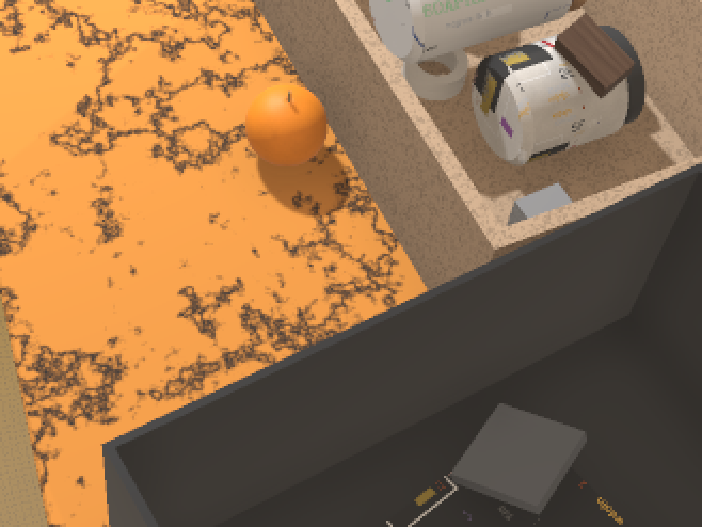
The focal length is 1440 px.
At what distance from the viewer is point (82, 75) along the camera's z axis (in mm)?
1082

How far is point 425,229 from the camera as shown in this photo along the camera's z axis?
0.97 meters

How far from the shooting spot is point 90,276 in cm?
98.5

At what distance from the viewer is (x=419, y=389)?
89.9 centimetres

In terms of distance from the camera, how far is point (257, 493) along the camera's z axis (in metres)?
0.89

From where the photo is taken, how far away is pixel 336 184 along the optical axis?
3.442 feet
